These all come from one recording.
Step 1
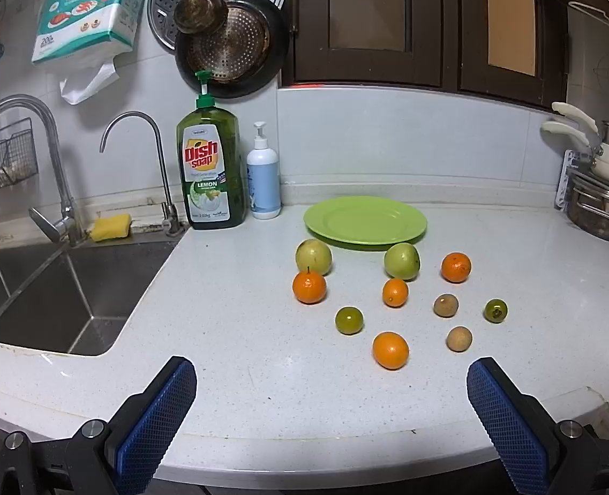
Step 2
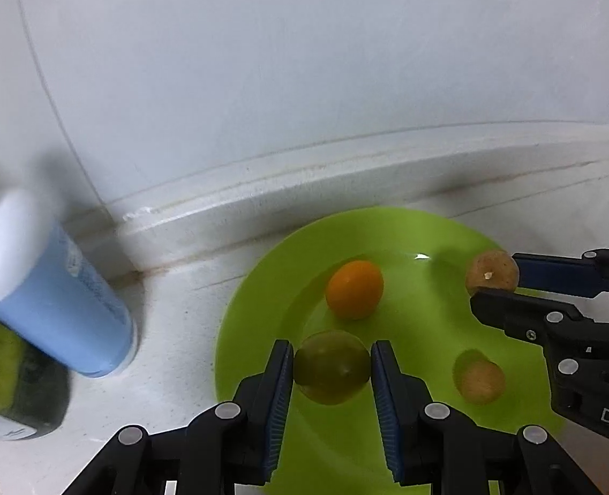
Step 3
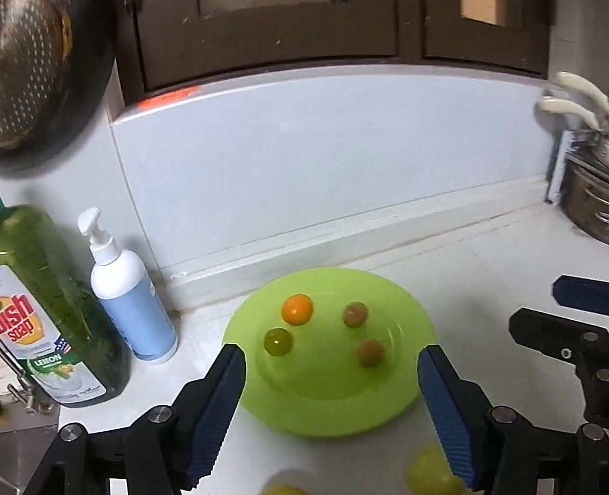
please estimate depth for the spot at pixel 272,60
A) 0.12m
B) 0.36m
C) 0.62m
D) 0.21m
B)
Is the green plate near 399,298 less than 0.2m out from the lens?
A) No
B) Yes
A)
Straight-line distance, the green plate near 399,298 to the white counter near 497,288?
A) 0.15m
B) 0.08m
A)
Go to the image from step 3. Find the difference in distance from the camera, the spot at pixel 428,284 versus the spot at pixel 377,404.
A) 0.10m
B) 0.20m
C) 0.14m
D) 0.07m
C)
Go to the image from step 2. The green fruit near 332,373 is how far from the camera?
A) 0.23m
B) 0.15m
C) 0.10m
C)
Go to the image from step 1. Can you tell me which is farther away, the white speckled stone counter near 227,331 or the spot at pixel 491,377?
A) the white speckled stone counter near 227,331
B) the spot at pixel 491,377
A)
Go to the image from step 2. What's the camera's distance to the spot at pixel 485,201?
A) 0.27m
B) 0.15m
A)
